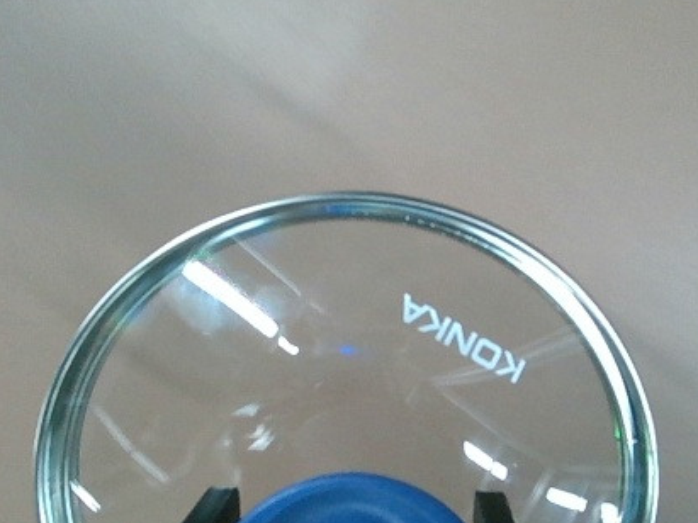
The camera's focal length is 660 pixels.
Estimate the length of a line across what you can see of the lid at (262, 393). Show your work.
Physical span ≈ 16.4 cm
Edges: (51, 388), (646, 404)
Span in pixels = √((646 − 51)² + (404 − 388)²) = 595 px
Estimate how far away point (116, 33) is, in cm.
36.1
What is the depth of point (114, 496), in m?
0.254
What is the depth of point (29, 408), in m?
0.408
